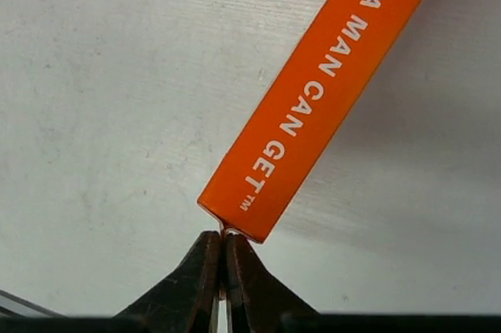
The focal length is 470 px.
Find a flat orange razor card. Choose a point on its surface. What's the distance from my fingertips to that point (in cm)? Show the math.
Where the fingertips would meet: pixel (214, 233), depth ~ 14.9 cm
Flat orange razor card: pixel (338, 71), depth ~ 13.7 cm
Forward = object depth - fingertip depth = 13.7 - 14.9 = -1.2 cm
Right of the fingertips ~ 3.7 cm
Down from the fingertips ~ -4.9 cm
Distance = sqrt(forward**2 + right**2 + down**2) = sqrt((-1.2)**2 + 3.7**2 + (-4.9)**2) = 6.3 cm
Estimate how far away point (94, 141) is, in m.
0.32
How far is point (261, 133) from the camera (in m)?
0.14
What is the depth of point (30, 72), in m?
0.33
